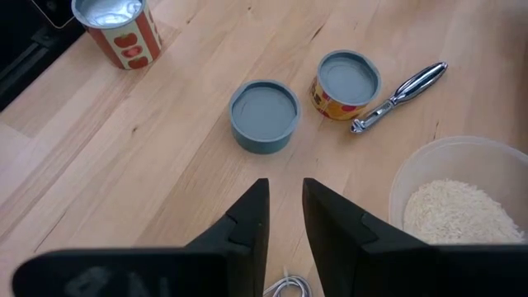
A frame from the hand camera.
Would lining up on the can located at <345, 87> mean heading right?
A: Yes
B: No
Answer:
A
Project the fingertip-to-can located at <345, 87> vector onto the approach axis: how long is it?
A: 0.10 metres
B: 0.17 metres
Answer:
B
